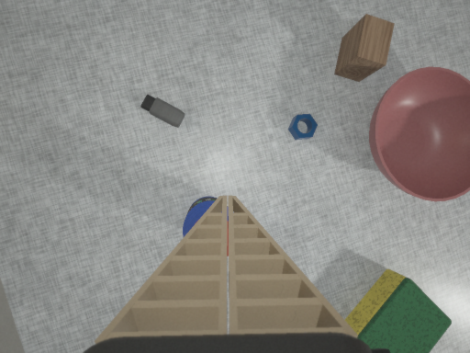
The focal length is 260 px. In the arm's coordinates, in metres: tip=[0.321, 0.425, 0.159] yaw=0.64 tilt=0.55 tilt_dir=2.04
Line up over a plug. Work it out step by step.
Plug: at (162, 110)
Going straight down, the gripper lands at: (213, 191)
Offset right in the image ≈ -0.052 m
Offset up in the image ≈ 0.082 m
Image right, in the arm's axes = (cos(yaw), sin(yaw)) = (cos(0.64), sin(0.64)) = (0.802, 0.597)
Image up, in the arm's axes = (-sin(yaw), cos(yaw)) = (-0.597, 0.802)
Move = offset right × image right + offset up × image up = -0.052 × (0.802, 0.597) + 0.082 × (-0.597, 0.802) = (-0.091, 0.035) m
New position = tip + move = (0.321, 0.425) + (-0.091, 0.035) = (0.230, 0.460) m
Length of the move = √((-0.091)² + 0.035²) = 0.097 m
Lined up already (within 0.02 m)? 0.097 ≥ 0.02, so no
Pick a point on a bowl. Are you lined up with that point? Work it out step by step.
Bowl: at (424, 134)
Going straight down, the gripper lands at: (213, 191)
Offset right in the image ≈ 0.253 m
Offset up in the image ≈ 0.066 m
Image right, in the arm's axes = (cos(yaw), sin(yaw)) = (cos(0.64), sin(0.64)) = (0.802, 0.597)
Image up, in the arm's axes = (-sin(yaw), cos(yaw)) = (-0.597, 0.802)
Move = offset right × image right + offset up × image up = 0.253 × (0.802, 0.597) + 0.066 × (-0.597, 0.802) = (0.164, 0.204) m
New position = tip + move = (0.321, 0.425) + (0.164, 0.204) = (0.485, 0.629) m
Length of the move = √(0.164² + 0.204²) = 0.262 m
Lined up (within 0.02 m)? 0.262 ≥ 0.02, so no
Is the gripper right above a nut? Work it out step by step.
Nut: at (308, 124)
Going straight down, the gripper lands at: (213, 191)
Offset right in the image ≈ 0.106 m
Offset up in the image ≈ 0.074 m
Image right, in the arm's axes = (cos(yaw), sin(yaw)) = (cos(0.64), sin(0.64)) = (0.802, 0.597)
Image up, in the arm's axes = (-sin(yaw), cos(yaw)) = (-0.597, 0.802)
Move = offset right × image right + offset up × image up = 0.106 × (0.802, 0.597) + 0.074 × (-0.597, 0.802) = (0.041, 0.123) m
New position = tip + move = (0.321, 0.425) + (0.041, 0.123) = (0.362, 0.548) m
Length of the move = √(0.041² + 0.123²) = 0.130 m
Lined up (within 0.02 m)? 0.130 ≥ 0.02, so no
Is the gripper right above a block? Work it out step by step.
Block: at (364, 48)
Going straight down, the gripper lands at: (213, 191)
Offset right in the image ≈ 0.149 m
Offset up in the image ≈ 0.143 m
Image right, in the arm's axes = (cos(yaw), sin(yaw)) = (cos(0.64), sin(0.64)) = (0.802, 0.597)
Image up, in the arm's axes = (-sin(yaw), cos(yaw)) = (-0.597, 0.802)
Move = offset right × image right + offset up × image up = 0.149 × (0.802, 0.597) + 0.143 × (-0.597, 0.802) = (0.034, 0.204) m
New position = tip + move = (0.321, 0.425) + (0.034, 0.204) = (0.355, 0.629) m
Length of the move = √(0.034² + 0.204²) = 0.207 m
Lined up (within 0.02 m)? 0.207 ≥ 0.02, so no
